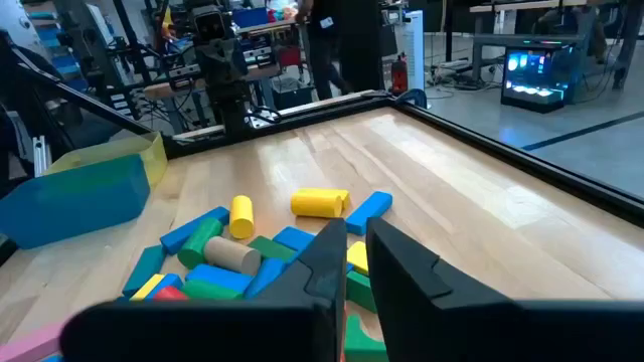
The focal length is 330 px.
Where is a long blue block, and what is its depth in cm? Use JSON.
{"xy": [274, 265], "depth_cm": 31.2}
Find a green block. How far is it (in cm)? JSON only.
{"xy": [358, 285], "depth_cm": 27.9}
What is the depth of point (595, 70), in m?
3.274
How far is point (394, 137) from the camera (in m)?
0.627
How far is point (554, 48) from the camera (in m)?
2.847
